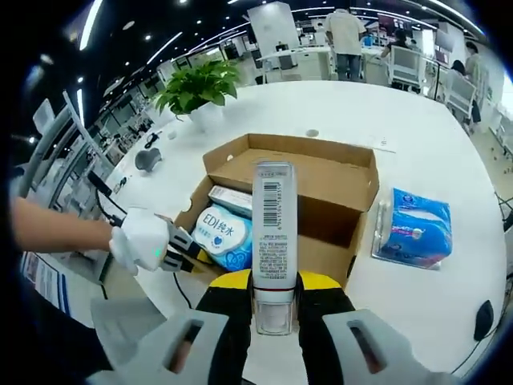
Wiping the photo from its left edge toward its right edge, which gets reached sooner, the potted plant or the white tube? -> the potted plant
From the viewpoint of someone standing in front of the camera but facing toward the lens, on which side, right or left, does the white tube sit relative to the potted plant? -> left
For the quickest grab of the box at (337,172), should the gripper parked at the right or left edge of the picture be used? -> right
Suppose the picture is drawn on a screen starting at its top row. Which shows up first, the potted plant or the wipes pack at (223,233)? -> the potted plant
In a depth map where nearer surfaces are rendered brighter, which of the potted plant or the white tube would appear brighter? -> the white tube
